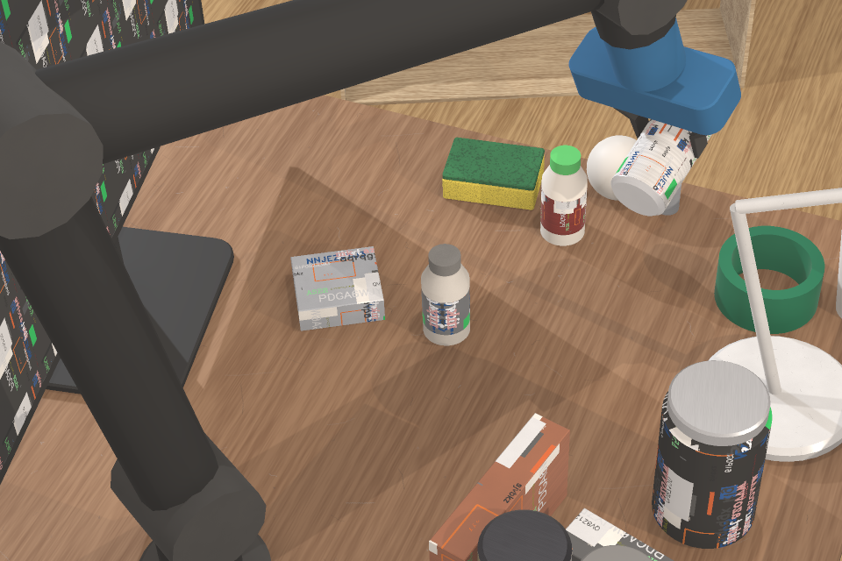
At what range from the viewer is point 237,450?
5.033ft

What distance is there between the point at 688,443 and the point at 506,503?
0.154 metres

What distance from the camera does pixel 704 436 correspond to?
4.390 ft

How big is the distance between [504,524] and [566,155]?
17.91 inches

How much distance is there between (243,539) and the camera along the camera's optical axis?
52.35 inches

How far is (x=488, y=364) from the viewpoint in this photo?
159.8 cm

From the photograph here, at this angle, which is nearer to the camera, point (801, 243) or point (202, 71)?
point (202, 71)

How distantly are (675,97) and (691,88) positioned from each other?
0.015 metres

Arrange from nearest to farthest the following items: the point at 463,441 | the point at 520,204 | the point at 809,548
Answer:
the point at 809,548 → the point at 463,441 → the point at 520,204

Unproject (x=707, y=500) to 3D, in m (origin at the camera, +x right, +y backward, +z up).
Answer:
(0.236, -1.388, -0.182)

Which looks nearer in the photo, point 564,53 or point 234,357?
point 234,357

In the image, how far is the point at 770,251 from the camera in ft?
5.436

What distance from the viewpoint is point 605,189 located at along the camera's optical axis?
5.644 ft

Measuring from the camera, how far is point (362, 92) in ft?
10.068

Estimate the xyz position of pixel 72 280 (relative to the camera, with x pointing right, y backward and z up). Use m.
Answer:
(-0.221, -1.071, 0.000)

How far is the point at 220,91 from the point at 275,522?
53.0 centimetres

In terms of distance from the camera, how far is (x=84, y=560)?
1453mm
